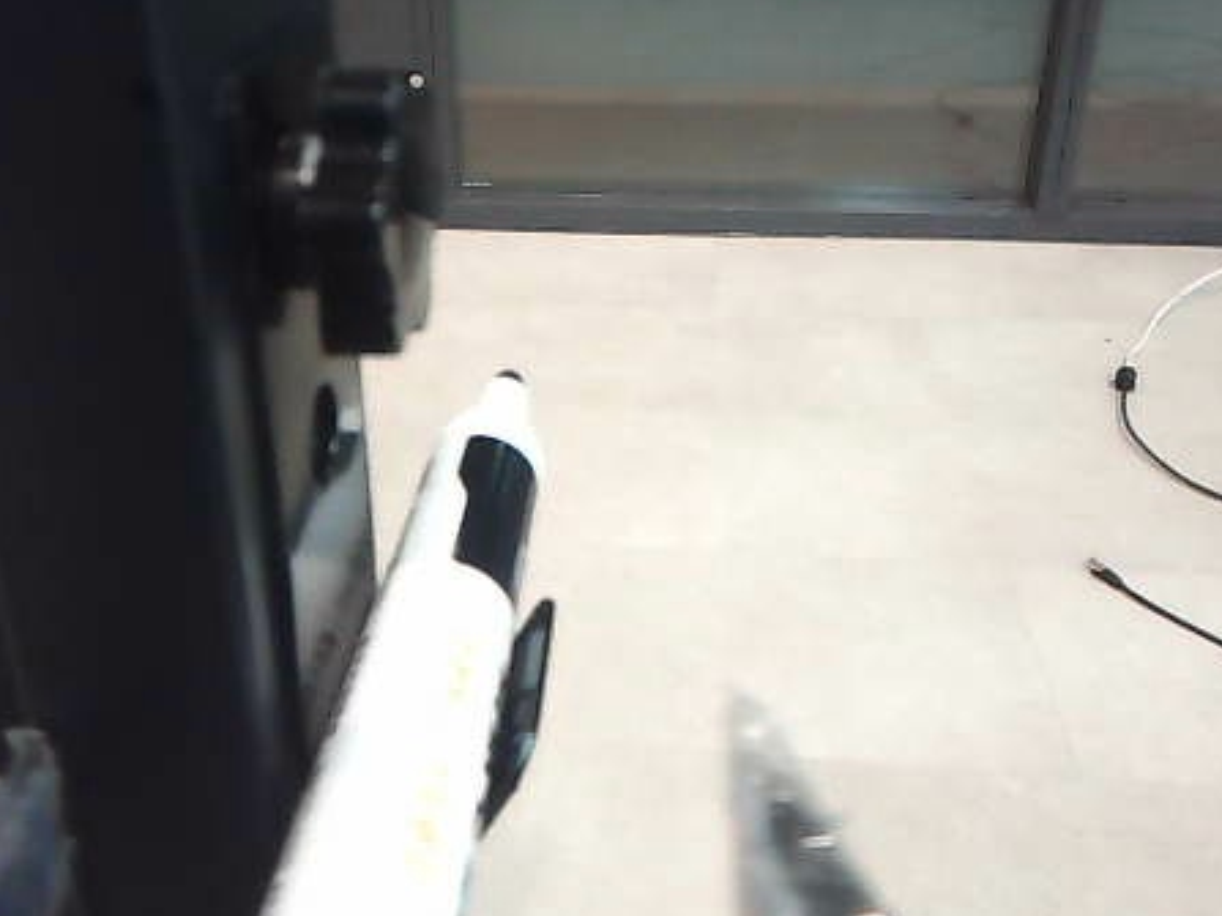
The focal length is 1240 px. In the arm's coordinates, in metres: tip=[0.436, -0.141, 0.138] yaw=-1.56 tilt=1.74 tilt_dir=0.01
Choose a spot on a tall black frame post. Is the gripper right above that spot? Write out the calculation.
Tall black frame post: pixel (25, 239)
Going straight down, the gripper lands at: (393, 812)
Error right in the image ≈ -0.022 m
Error up in the image ≈ 0.001 m
Image right, in the arm's axes = (cos(yaw), sin(yaw)) = (cos(-1.56), sin(-1.56)) = (0.011, -1.000)
Image up, in the arm's axes = (-sin(yaw), cos(yaw)) = (1.000, 0.011)
Move = error right × image right + error up × image up = -0.022 × (0.011, -1.000) + 0.001 × (1.000, 0.011) = (0.001, 0.022) m
New position = tip + move = (0.436, -0.141) + (0.001, 0.022) = (0.437, -0.119) m
Length of the move = √(0.001² + 0.022²) = 0.022 m
Lined up (within 0.02 m)? 0.022 ≥ 0.02, so no
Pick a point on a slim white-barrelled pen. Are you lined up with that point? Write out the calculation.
Slim white-barrelled pen: pixel (422, 693)
Going straight down, the gripper lands at: (393, 812)
Error right in the image ≈ 0.001 m
Error up in the image ≈ 0.014 m
Image right, in the arm's axes = (cos(yaw), sin(yaw)) = (cos(-1.56), sin(-1.56)) = (0.011, -1.000)
Image up, in the arm's axes = (-sin(yaw), cos(yaw)) = (1.000, 0.011)
Move = error right × image right + error up × image up = 0.001 × (0.011, -1.000) + 0.014 × (1.000, 0.011) = (0.014, -0.001) m
New position = tip + move = (0.436, -0.141) + (0.014, -0.001) = (0.450, -0.142) m
Length of the move = √(0.014² + (-0.001)²) = 0.014 m
Lined up (within 0.02 m)? 0.014 < 0.02, so yes
